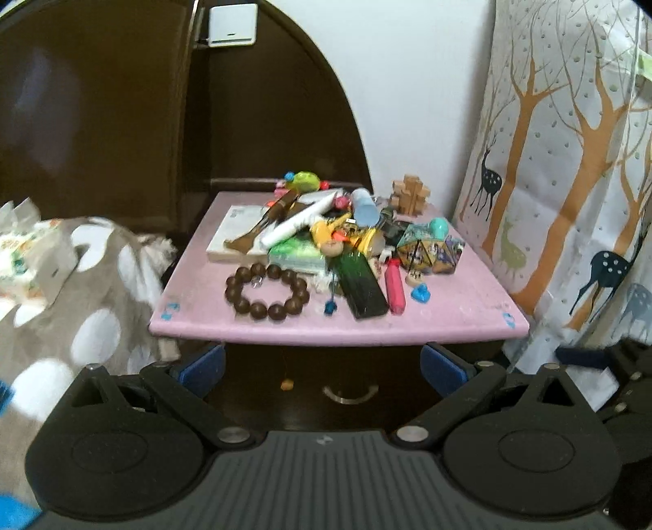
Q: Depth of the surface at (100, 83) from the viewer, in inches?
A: 12
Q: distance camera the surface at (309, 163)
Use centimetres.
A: 57
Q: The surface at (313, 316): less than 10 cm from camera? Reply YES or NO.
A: NO.
